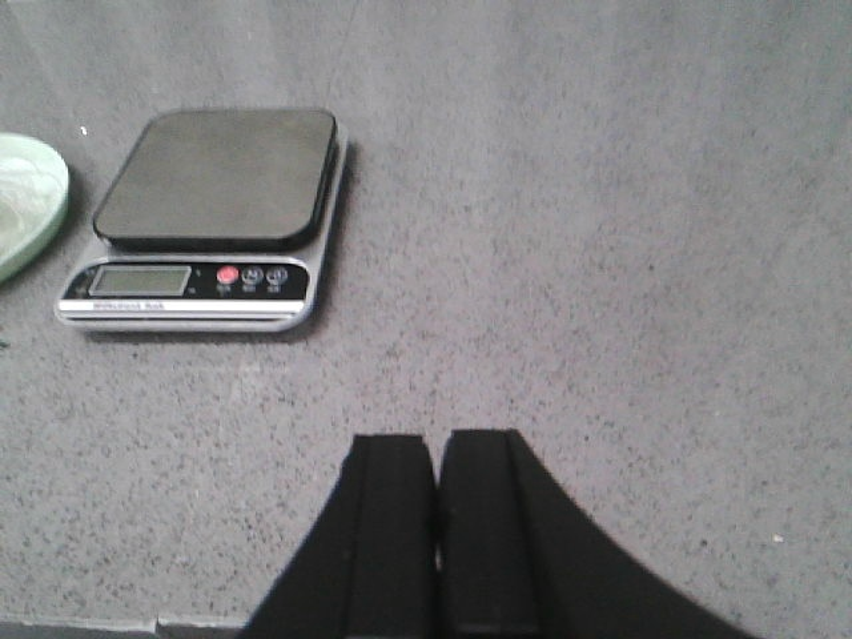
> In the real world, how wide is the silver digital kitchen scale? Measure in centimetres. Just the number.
14.2
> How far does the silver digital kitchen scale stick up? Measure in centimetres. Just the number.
3.7
